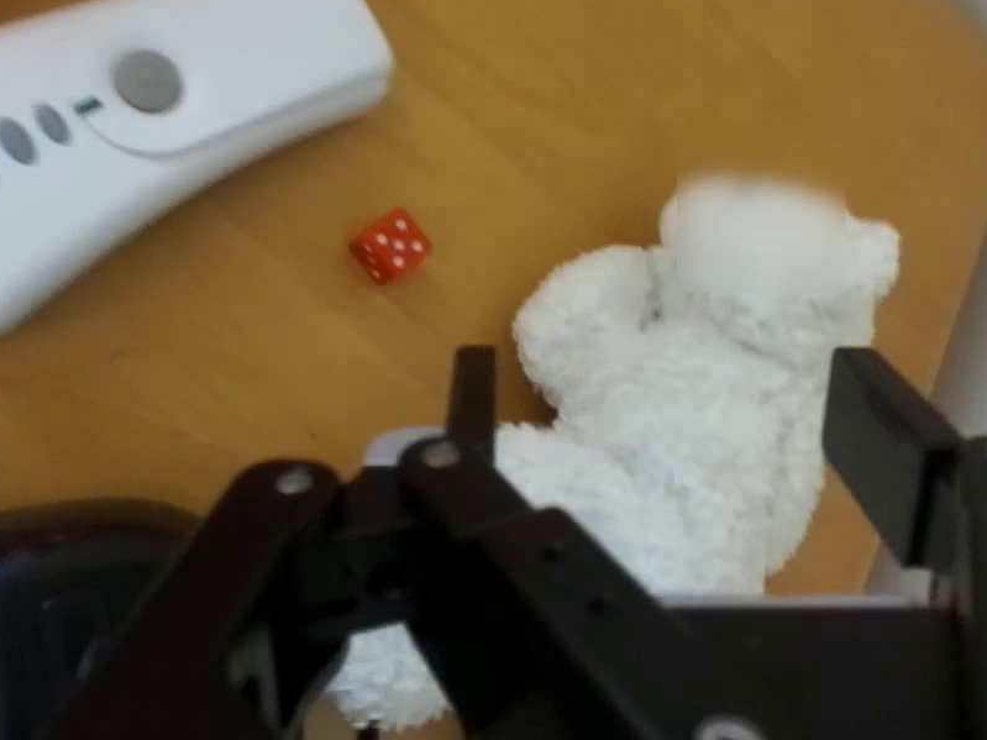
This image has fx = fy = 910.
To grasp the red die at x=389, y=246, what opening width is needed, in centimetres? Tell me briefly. Edge to edge, the red die at x=389, y=246 spans 1.9cm.
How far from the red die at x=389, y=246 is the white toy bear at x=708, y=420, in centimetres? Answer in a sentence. The real-world distance between the white toy bear at x=708, y=420 and the red die at x=389, y=246 is approximately 9.9cm.
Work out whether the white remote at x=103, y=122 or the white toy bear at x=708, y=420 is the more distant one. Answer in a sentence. Comparing how far the white remote at x=103, y=122 and the white toy bear at x=708, y=420 are from the camera, the farther is the white toy bear.
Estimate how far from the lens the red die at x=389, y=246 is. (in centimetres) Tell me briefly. The red die at x=389, y=246 sits 25.2cm from the camera.
